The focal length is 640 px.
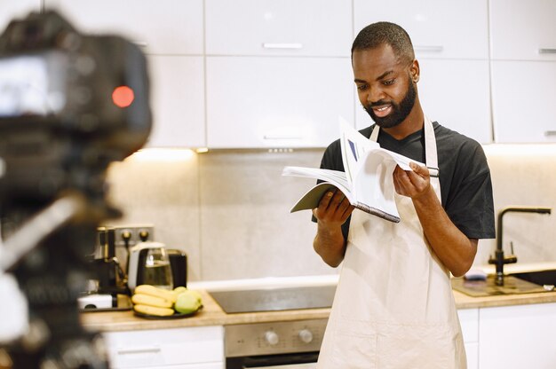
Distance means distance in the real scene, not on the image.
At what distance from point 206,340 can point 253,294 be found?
429 millimetres

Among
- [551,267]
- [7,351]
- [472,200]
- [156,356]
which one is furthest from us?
[551,267]

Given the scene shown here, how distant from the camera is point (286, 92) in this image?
2512 mm

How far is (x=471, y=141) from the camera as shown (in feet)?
5.23

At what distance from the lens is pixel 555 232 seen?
10.2ft

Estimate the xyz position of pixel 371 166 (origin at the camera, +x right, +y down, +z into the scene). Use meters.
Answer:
(0.21, -0.04, 1.42)

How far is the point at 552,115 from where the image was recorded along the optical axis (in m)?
2.75

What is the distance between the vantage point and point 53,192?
0.30m

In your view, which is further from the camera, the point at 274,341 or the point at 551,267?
the point at 551,267

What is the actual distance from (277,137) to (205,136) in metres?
0.28

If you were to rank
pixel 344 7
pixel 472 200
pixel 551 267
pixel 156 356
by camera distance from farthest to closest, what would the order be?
pixel 551 267 > pixel 344 7 > pixel 156 356 > pixel 472 200

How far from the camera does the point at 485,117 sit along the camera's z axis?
267cm

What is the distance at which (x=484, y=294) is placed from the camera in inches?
97.5

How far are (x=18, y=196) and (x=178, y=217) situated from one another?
2493mm

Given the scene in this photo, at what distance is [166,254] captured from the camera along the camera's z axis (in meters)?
2.51

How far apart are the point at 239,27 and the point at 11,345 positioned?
7.47 ft

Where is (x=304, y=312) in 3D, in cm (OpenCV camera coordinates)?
(9, 45, 224)

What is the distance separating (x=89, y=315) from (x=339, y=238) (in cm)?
113

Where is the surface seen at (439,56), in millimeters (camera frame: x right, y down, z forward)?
(659, -525, 2627)

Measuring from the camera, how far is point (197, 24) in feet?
8.02

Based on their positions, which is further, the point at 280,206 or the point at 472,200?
the point at 280,206

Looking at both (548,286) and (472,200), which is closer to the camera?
(472,200)

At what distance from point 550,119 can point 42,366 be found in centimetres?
276
